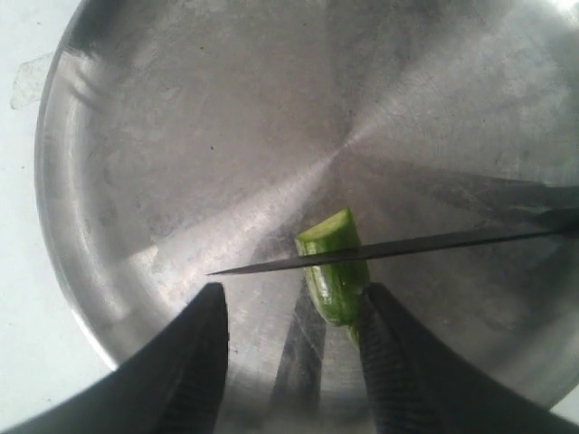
* **real distance the spot at (x=370, y=108) to the spot at (x=26, y=343):** 0.180m
* **3D dist the spot at (x=191, y=33) to the spot at (x=163, y=365):** 0.168m
* **the spot at (x=539, y=297) distance from lens:** 0.184m
* **the spot at (x=163, y=365) observed depth:** 0.077m
* **the spot at (x=370, y=108) depth (from camera):** 0.199m
* **depth order the spot at (x=191, y=33) vs the spot at (x=551, y=394) - farther:** the spot at (x=191, y=33)
